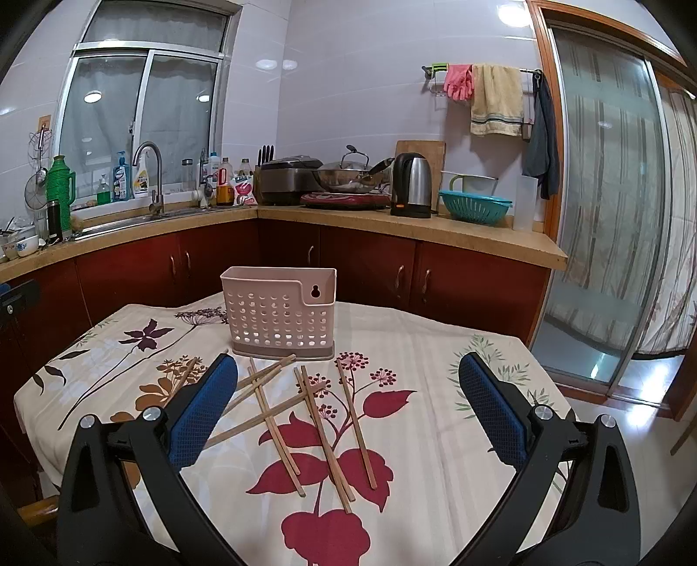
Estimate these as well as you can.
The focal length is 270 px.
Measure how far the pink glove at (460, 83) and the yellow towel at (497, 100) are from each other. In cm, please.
18.0 centimeters
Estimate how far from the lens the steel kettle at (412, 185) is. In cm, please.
85.5 centimeters
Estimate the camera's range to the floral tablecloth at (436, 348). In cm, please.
49.0 centimeters
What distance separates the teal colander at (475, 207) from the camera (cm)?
86.5 centimeters
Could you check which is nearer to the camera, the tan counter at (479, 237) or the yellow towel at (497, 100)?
the tan counter
